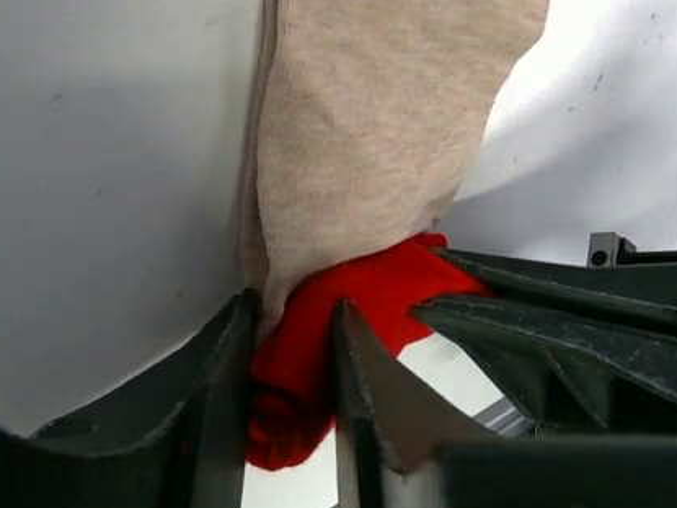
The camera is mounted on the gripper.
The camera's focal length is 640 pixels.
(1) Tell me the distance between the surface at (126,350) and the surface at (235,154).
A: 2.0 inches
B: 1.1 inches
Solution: A
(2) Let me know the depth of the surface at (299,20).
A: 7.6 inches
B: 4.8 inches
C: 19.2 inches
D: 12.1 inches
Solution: B
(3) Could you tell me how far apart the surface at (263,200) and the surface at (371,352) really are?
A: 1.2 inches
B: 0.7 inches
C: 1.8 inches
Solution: C
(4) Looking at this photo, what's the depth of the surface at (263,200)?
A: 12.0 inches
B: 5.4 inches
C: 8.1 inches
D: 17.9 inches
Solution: B
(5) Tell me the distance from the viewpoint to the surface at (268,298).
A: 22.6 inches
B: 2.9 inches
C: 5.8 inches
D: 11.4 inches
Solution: C
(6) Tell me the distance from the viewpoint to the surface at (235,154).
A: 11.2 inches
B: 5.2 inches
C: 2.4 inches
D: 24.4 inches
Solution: B
